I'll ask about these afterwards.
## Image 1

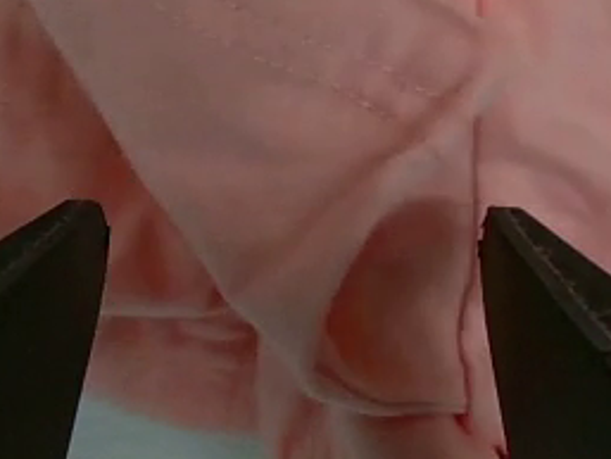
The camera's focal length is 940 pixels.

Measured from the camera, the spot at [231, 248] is 17.7 cm away.
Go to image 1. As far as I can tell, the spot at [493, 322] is 14.3 cm from the camera.
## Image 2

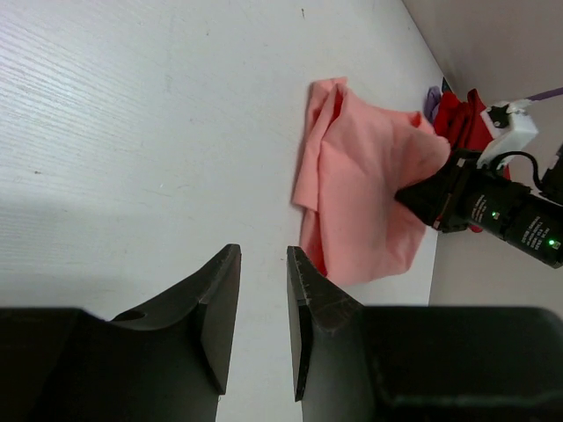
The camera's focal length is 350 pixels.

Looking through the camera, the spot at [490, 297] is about 74.7 cm away.
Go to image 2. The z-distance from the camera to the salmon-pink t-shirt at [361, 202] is 45.8 cm.
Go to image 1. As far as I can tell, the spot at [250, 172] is 17.3 cm from the camera.
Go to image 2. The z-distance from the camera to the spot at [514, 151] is 39.1 cm.
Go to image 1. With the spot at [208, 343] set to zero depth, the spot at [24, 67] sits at -3.1 cm.
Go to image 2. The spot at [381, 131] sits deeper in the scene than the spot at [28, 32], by 26.7 cm.
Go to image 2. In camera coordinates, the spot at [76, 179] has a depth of 21.8 cm.
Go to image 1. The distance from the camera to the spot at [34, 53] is 18.6 cm.
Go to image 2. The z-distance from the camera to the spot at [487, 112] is 39.4 cm.
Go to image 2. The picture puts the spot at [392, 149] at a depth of 48.9 cm.
